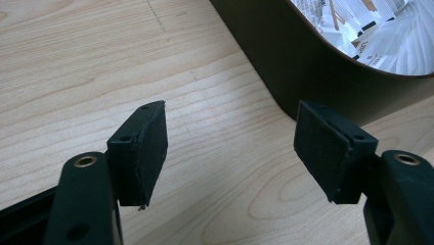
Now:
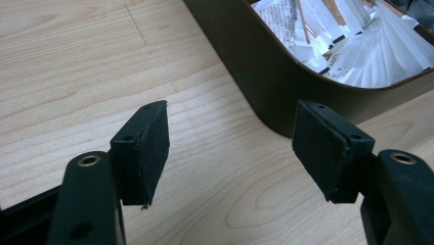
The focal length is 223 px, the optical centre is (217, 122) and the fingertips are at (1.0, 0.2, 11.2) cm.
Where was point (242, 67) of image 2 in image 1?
[265, 55]
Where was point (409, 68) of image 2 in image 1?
out of view
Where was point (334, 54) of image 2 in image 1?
[362, 42]
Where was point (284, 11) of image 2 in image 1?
out of view
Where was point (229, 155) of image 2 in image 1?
[252, 145]
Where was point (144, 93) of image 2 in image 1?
[163, 81]
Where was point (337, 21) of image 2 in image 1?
[367, 7]
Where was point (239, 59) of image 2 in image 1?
[262, 46]
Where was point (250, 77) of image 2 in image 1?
[274, 64]
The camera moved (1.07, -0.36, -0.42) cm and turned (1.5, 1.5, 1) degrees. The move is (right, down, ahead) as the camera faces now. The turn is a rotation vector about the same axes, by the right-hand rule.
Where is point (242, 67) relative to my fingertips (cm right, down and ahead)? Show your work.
In image 1: (265, 55)
Lens distortion: small
With the camera's turn undone = (265, 55) rotated by (-1.5, -1.5, -1) degrees = (257, 61)
Shift in x = 257 - 242 = 15 px
Pixels from centre = 257 - 217 = 40 px
Depth = (focal length * move right - pixels from centre * move ahead) / shift = (223 * 1.07 - 40 * (-0.42)) / 15 = (238.61 - (-16.8)) / 15 = 255.41 / 15 = 17.0 cm
Right of the camera = (x - centre x) * depth / focal length = (242 - 217) * 17.0 / 223 = 1.9 cm
Down from the camera = (y - centre y) * depth / focal length = (67 - 122) * 17.0 / 223 = -4.2 cm
Offset = (right, down, depth) - fingertips = (1.9, -4.2, 17.0) - (1.0, 0.2, 11.2) = (0.9, -4.4, 5.8) cm
If I closed now, would that point be between the fingertips? no
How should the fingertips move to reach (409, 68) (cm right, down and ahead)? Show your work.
In image 1: out of view, so can't triangulate
Depth by eye: about 13.5 cm
Right of the camera: about 11.8 cm
Down from the camera: about -3.3 cm
Offset = (right, down, depth) - fingertips = (11.8, -3.3, 13.5) - (1.0, 0.2, 11.2) = (10.8, -3.5, 2.3) cm
If I closed now, would that point be between the fingertips? no
